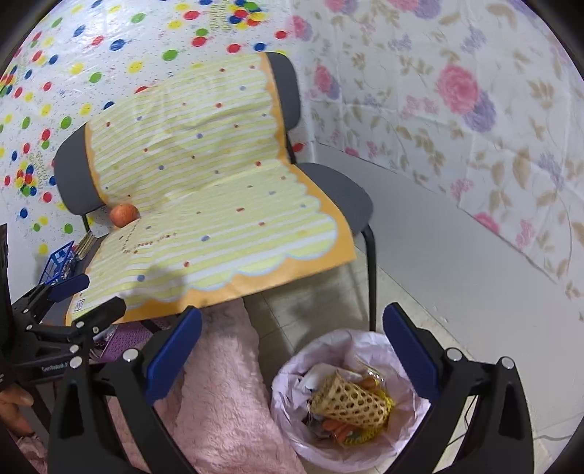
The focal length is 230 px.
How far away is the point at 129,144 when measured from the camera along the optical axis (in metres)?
0.440

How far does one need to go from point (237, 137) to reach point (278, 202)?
0.887ft

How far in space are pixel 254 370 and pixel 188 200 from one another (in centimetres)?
41.2

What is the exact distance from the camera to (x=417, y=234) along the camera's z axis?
59.5 cm

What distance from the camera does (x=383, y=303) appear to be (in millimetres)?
729

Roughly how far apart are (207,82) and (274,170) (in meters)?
0.320

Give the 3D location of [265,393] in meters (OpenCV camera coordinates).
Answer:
(-0.044, 0.246, 0.317)

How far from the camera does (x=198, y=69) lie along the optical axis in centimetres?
43.6

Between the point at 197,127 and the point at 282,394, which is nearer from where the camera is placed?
the point at 282,394

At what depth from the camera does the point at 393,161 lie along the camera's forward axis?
0.560 meters

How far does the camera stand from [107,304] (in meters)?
0.128

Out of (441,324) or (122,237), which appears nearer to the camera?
(122,237)

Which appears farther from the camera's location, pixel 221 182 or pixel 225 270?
pixel 221 182

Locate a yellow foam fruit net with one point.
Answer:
(350, 403)

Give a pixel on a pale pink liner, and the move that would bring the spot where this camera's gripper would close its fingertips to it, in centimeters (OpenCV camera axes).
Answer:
[288, 372], offset (-0.6, 18.8, 22.6)

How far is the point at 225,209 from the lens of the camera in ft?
1.450

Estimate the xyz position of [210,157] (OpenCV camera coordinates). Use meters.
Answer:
(-0.221, -0.241, 0.551)

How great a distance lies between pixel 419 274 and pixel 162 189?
2.714 ft

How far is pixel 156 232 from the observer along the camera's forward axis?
41.0cm
